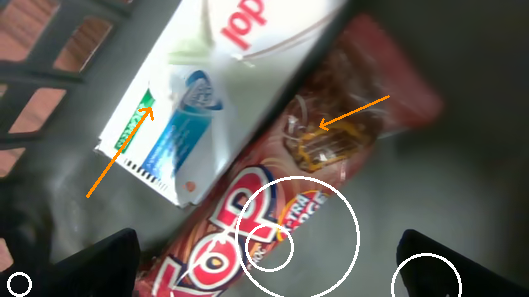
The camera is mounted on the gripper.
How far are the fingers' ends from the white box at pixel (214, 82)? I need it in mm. 67
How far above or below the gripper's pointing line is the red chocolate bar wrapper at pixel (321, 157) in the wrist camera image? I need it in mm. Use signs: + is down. -20
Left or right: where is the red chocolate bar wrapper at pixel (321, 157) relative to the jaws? right
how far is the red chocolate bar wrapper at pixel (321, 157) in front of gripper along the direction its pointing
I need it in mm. 29
